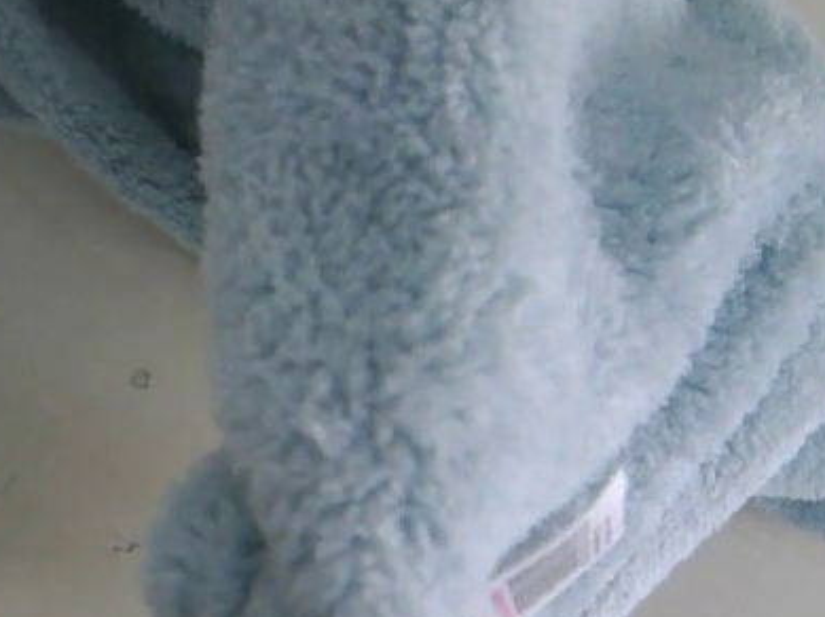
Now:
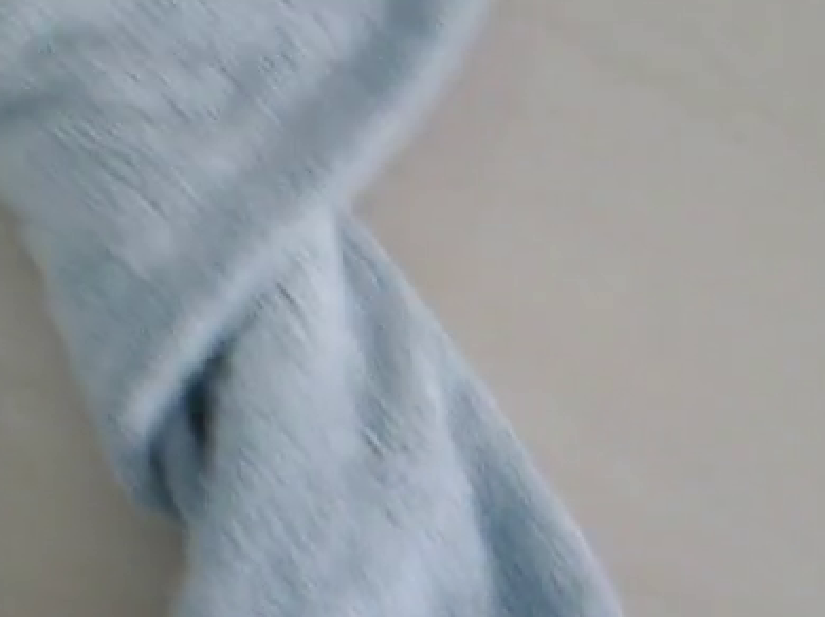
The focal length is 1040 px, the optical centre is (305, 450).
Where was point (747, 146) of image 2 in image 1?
out of view
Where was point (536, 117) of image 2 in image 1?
out of view
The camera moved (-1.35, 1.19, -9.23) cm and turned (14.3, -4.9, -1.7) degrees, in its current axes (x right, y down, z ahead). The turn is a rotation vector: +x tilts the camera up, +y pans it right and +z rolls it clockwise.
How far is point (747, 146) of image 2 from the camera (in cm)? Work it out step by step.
Match in image 1: out of view, so can't triangulate
Depth by eye ≈ 32.5 cm
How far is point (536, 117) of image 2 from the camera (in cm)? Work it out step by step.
Match in image 1: out of view, so can't triangulate
Depth by eye ≈ 32.0 cm
